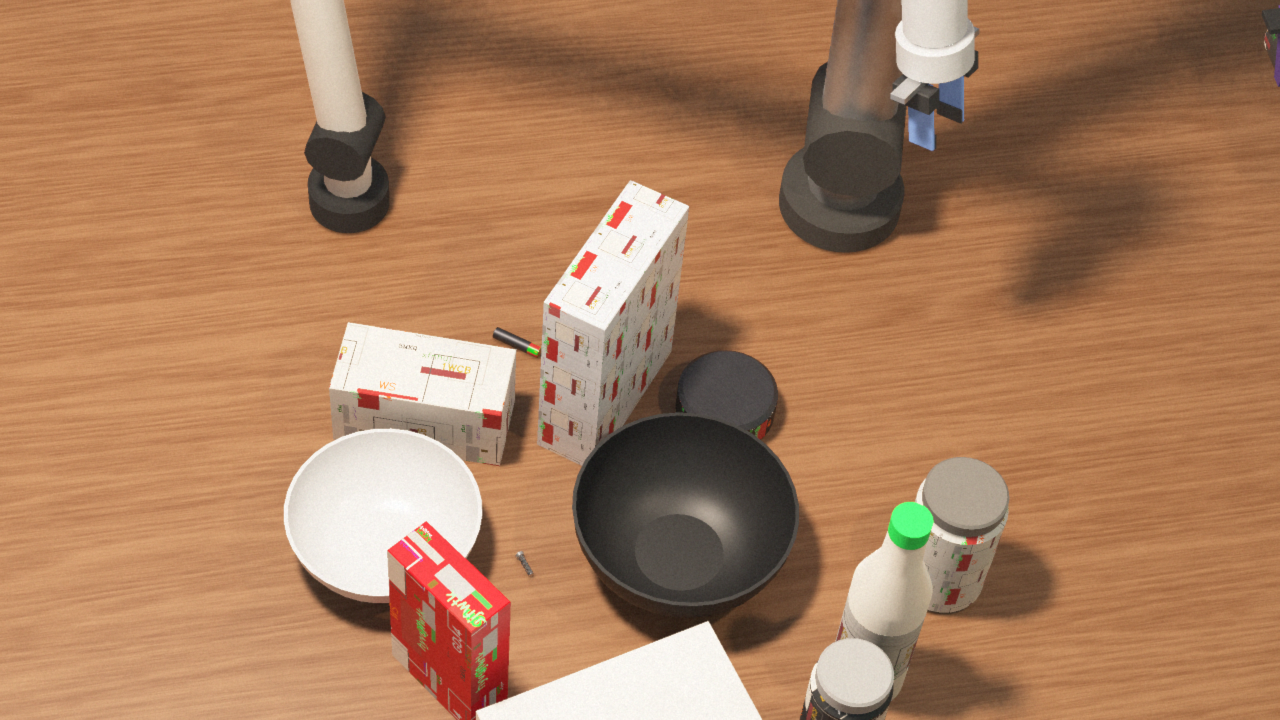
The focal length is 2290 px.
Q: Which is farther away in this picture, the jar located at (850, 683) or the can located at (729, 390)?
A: can
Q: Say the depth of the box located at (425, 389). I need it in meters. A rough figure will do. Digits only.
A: 1.9
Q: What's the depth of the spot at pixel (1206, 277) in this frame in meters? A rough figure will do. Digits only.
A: 2.1
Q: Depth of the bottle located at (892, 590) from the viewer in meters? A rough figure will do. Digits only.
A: 1.7
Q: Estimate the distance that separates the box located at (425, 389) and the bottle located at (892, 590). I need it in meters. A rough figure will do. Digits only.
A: 0.4
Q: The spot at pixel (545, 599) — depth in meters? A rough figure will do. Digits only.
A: 1.8
